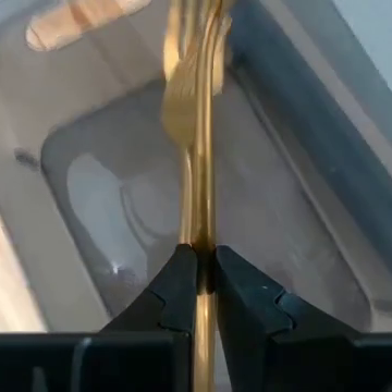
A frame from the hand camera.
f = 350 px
[request] In this image, which is closer: the point at (188, 291) or the point at (237, 38)?
[reply] The point at (188, 291).
[request] Can you tell how far the point at (8, 227) is from the camera? Give it in millimeters.
[reply] 187 mm.
[request] The point at (166, 297) is how far from the camera? Give it in millimeters.
[reply] 70 mm.
[request] Taking 300 mm as the threshold, is the point at (378, 183) beyond it from the camera? Write 1 for yes and 0 for no.
[reply] 0
[request] From the camera, how far is the point at (276, 52)? Give it in millimeters.
[reply] 180 mm.
[request] please estimate depth for the point at (333, 135)
Give it in millimeters.
[reply] 177 mm.
